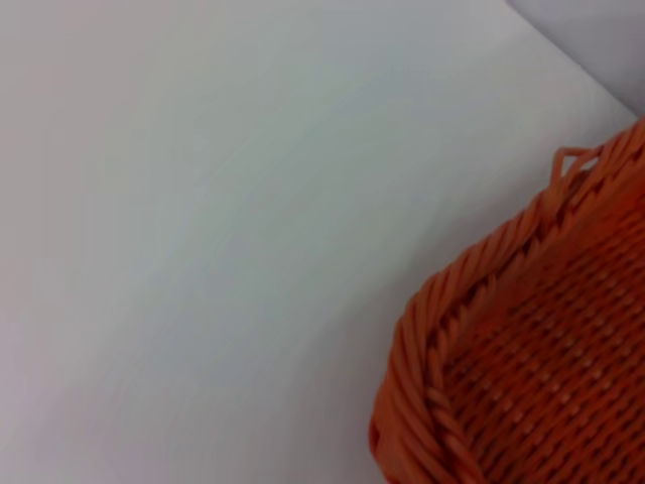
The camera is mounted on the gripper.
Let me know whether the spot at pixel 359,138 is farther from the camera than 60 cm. No.
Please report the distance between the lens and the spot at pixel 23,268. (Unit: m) Depth: 0.207 m.
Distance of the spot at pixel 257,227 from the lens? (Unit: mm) Somewhere near 249 mm.
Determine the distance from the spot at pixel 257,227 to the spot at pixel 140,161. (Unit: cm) My estimate is 5.2 cm.
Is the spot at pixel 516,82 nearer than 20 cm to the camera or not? No.
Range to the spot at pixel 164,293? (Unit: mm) About 223 mm from the camera.
